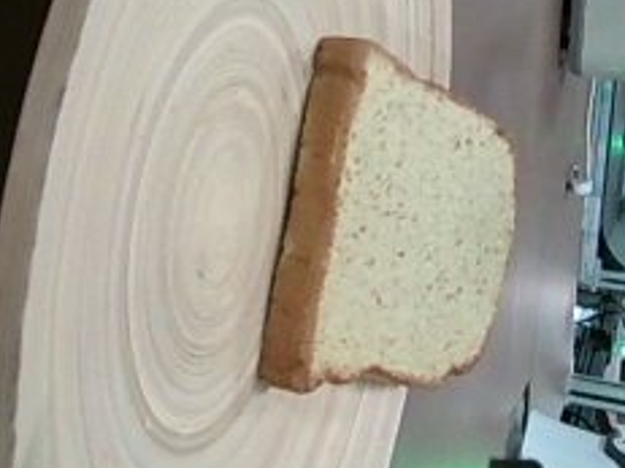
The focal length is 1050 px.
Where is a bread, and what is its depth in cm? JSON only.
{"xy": [396, 239], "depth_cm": 37.2}
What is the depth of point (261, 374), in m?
0.34
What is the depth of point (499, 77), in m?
0.83
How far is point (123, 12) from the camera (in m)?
0.21
